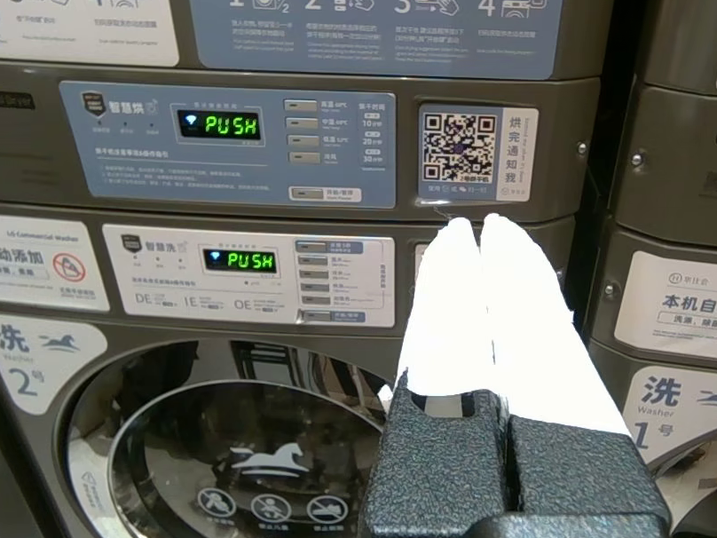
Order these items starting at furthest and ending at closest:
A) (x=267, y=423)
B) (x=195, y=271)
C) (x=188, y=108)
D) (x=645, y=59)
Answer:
(x=267, y=423) → (x=195, y=271) → (x=188, y=108) → (x=645, y=59)

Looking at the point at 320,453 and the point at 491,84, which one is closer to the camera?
the point at 491,84

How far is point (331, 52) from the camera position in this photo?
456mm

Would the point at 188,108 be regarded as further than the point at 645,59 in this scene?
Yes

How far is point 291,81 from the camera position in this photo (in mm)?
471

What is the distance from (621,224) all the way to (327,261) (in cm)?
27.7

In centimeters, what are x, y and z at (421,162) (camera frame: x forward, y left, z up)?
(49.7, -5.5, 9.3)

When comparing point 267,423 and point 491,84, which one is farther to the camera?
point 267,423

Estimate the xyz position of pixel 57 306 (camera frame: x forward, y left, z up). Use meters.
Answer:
(0.642, 0.312, -0.039)

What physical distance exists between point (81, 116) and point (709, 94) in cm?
51.6

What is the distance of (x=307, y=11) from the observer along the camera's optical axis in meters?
0.443

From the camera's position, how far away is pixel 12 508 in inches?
35.46

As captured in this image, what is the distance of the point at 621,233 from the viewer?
0.511m

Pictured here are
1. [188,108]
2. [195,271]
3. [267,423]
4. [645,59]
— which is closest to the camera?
[645,59]

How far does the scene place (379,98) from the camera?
469mm

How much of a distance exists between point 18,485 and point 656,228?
912mm

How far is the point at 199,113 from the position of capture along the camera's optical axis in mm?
499

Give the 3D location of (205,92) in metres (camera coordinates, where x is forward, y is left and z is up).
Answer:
(0.487, 0.124, 0.144)

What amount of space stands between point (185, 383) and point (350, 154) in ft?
1.159

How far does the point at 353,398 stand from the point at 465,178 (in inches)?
11.68

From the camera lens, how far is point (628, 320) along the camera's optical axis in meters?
0.538

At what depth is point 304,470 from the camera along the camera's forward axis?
0.750m

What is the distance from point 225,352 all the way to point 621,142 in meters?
0.457
